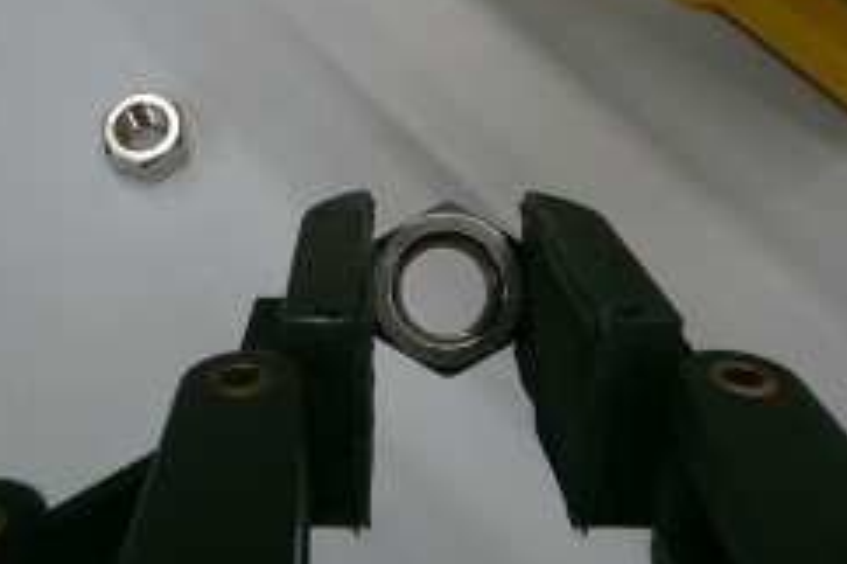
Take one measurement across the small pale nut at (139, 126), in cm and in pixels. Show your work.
True size ≈ 2.5 cm
Edge pixels: (126, 98), (165, 177)
Apparent size = √((165 − 126)² + (177 − 98)²) = 88 px
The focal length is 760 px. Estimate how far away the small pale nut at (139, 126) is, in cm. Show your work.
Depth = focal length × true size / apparent size = 760 × 2.5 / 88 = 21.6 cm
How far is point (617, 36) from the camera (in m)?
0.234
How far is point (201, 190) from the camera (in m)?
0.209
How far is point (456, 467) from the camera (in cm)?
18.5
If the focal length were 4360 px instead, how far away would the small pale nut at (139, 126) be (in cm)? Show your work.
Depth = focal length × true size / apparent size = 4360 × 2.5 / 88 = 123.9 cm
